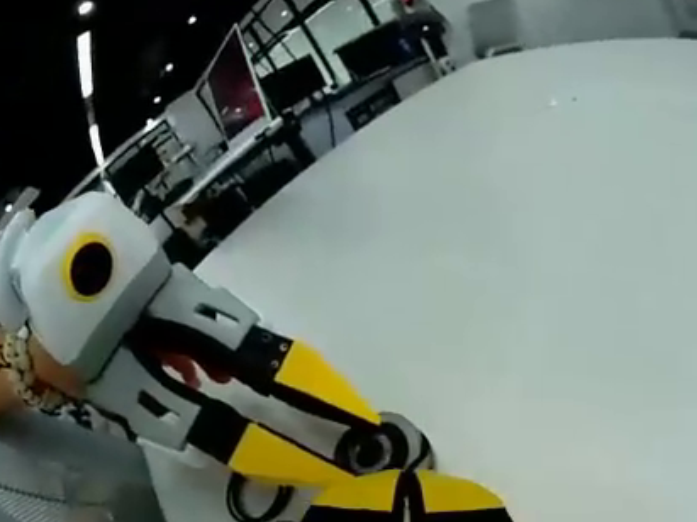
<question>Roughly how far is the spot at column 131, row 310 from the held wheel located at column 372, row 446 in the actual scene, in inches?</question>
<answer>approx 5.0 inches</answer>
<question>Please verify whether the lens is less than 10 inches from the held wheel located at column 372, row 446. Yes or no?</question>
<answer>yes</answer>
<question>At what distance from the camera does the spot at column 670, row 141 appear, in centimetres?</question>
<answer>Maybe 20.2 centimetres.</answer>
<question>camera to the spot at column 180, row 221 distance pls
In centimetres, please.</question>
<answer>Looks like 369.0 centimetres.</answer>
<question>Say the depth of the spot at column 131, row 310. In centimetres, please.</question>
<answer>Depth: 15.1 centimetres.</answer>
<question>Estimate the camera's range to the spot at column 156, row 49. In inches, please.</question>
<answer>That's 126.8 inches.</answer>
